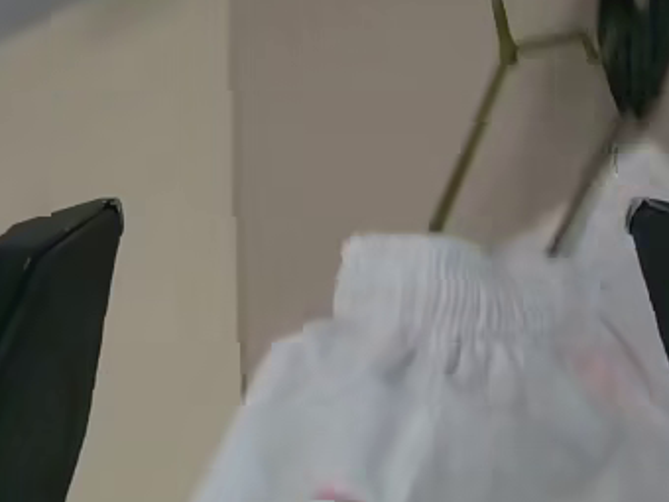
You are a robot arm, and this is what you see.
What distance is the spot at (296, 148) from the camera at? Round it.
19 inches

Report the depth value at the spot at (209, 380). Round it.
16 inches

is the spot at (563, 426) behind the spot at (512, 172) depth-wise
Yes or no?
no

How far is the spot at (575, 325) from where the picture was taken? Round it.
13 inches

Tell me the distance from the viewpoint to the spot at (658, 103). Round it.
15 inches

